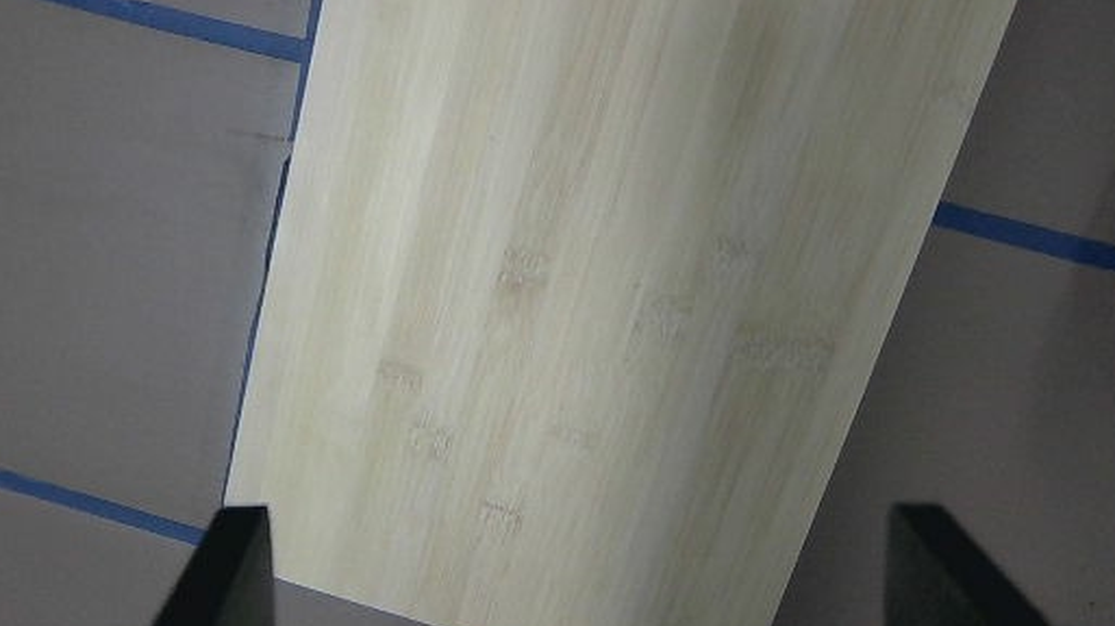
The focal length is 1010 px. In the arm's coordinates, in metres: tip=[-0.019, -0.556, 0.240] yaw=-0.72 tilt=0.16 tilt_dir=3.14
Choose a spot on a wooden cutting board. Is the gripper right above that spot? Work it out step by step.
Wooden cutting board: pixel (629, 133)
Where the gripper would land: (602, 187)
Error right in the image ≈ 0.011 m
Error up in the image ≈ 0.021 m
Image right, in the arm's axes = (cos(yaw), sin(yaw)) = (cos(-0.72), sin(-0.72)) = (0.752, -0.659)
Image up, in the arm's axes = (-sin(yaw), cos(yaw)) = (0.659, 0.752)
Move = error right · image right + error up · image up = 0.011 · (0.752, -0.659) + 0.021 · (0.659, 0.752) = (0.022, 0.009) m
Goal = tip + move = (-0.019, -0.556) + (0.022, 0.009) = (0.003, -0.547) m
Length of the move = √(0.022² + 0.009²) = 0.024 m
Lined up (within 0.02 m)? 0.024 ≥ 0.02, so no
